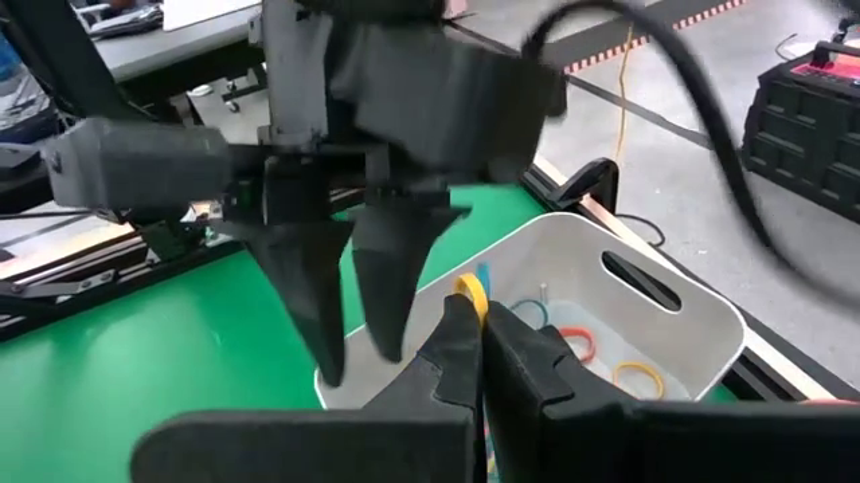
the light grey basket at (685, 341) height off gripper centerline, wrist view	8.9 centimetres down
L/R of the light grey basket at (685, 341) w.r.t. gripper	right
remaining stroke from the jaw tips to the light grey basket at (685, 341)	12.4 centimetres
